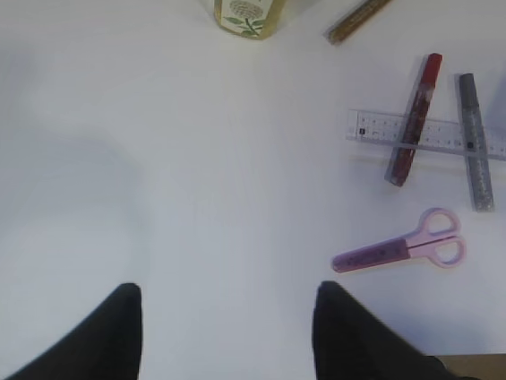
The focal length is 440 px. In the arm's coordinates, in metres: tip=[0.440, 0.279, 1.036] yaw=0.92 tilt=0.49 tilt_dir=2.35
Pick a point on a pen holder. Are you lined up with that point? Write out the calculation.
Pen holder: at (248, 16)
Going straight down, the gripper lands at: (200, 269)
Error right in the image ≈ 0.037 m
Error up in the image ≈ 0.215 m
Image right, in the arm's axes = (cos(yaw), sin(yaw)) = (cos(0.92), sin(0.92)) = (0.606, 0.796)
Image up, in the arm's axes = (-sin(yaw), cos(yaw)) = (-0.796, 0.606)
Move = error right · image right + error up · image up = 0.037 · (0.606, 0.796) + 0.215 · (-0.796, 0.606) = (-0.149, 0.160) m
Target = tip + move = (0.440, 0.279) + (-0.149, 0.160) = (0.291, 0.439) m
Distance to move = √((-0.149)² + 0.160²) = 0.219 m
Lined up (within 0.02 m)? 0.219 ≥ 0.02, so no
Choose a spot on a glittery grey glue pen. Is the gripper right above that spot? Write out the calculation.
Glittery grey glue pen: at (475, 140)
Going straight down, the gripper lands at: (200, 269)
Error right in the image ≈ 0.253 m
Error up in the image ≈ 0.121 m
Image right, in the arm's axes = (cos(yaw), sin(yaw)) = (cos(0.92), sin(0.92)) = (0.606, 0.796)
Image up, in the arm's axes = (-sin(yaw), cos(yaw)) = (-0.796, 0.606)
Move = error right · image right + error up · image up = 0.253 · (0.606, 0.796) + 0.121 · (-0.796, 0.606) = (0.057, 0.275) m
Target = tip + move = (0.440, 0.279) + (0.057, 0.275) = (0.497, 0.554) m
Distance to move = √(0.057² + 0.275²) = 0.281 m
Lined up (within 0.02 m)? 0.281 ≥ 0.02, so no
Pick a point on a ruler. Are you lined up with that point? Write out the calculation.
Ruler: at (367, 126)
Going straight down, the gripper lands at: (200, 269)
Error right in the image ≈ 0.154 m
Error up in the image ≈ 0.134 m
Image right, in the arm's axes = (cos(yaw), sin(yaw)) = (cos(0.92), sin(0.92)) = (0.606, 0.796)
Image up, in the arm's axes = (-sin(yaw), cos(yaw)) = (-0.796, 0.606)
Move = error right · image right + error up · image up = 0.154 · (0.606, 0.796) + 0.134 · (-0.796, 0.606) = (-0.013, 0.204) m
Target = tip + move = (0.440, 0.279) + (-0.013, 0.204) = (0.427, 0.483) m
Distance to move = √((-0.013)² + 0.204²) = 0.204 m
Lined up (within 0.02 m)? 0.204 ≥ 0.02, so no
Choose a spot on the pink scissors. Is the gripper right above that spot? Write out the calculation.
Pink scissors: at (421, 243)
Going straight down, the gripper lands at: (200, 269)
Error right in the image ≈ 0.199 m
Error up in the image ≈ 0.026 m
Image right, in the arm's axes = (cos(yaw), sin(yaw)) = (cos(0.92), sin(0.92)) = (0.606, 0.796)
Image up, in the arm's axes = (-sin(yaw), cos(yaw)) = (-0.796, 0.606)
Move = error right · image right + error up · image up = 0.199 · (0.606, 0.796) + 0.026 · (-0.796, 0.606) = (0.100, 0.174) m
Target = tip + move = (0.440, 0.279) + (0.100, 0.174) = (0.540, 0.453) m
Distance to move = √(0.100² + 0.174²) = 0.201 m
Lined up (within 0.02 m)? 0.201 ≥ 0.02, so no
